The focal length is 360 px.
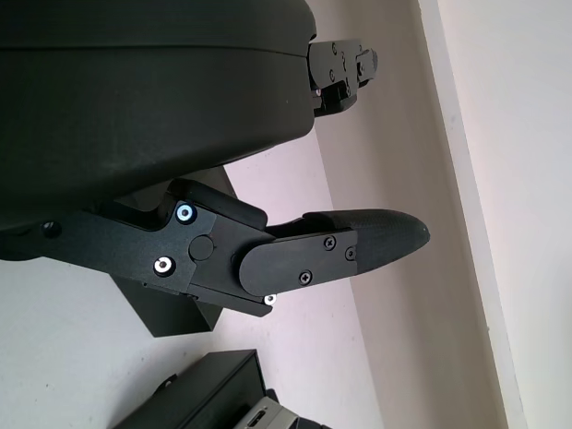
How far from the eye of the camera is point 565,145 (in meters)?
0.492

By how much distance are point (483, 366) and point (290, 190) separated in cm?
42.9

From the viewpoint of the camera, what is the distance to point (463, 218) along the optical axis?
1.764ft

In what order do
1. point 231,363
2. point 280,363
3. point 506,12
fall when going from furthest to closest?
1. point 506,12
2. point 280,363
3. point 231,363

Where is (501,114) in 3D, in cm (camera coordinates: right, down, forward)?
(30.2, -14.0, 50.4)

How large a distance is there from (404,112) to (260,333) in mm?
396

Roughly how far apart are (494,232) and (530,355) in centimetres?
20.1

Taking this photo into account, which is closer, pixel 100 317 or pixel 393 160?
pixel 100 317

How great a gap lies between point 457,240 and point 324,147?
0.247 meters

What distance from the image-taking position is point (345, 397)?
457mm

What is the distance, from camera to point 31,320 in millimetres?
139

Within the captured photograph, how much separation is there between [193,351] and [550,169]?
53.1cm

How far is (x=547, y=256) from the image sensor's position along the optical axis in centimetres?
52.2

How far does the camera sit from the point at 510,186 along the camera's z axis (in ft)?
1.697

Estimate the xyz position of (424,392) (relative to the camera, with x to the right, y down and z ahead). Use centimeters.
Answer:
(23.1, 29.6, 60.1)

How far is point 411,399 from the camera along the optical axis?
0.609 meters

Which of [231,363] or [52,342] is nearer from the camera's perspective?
[52,342]

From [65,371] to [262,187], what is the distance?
0.248 metres

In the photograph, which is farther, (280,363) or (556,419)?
(556,419)

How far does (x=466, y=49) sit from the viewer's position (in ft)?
1.642

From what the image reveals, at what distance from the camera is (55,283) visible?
15.0 cm

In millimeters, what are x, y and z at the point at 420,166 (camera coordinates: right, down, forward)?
(201, -72, 542)

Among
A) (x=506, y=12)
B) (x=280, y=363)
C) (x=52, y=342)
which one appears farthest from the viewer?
(x=506, y=12)
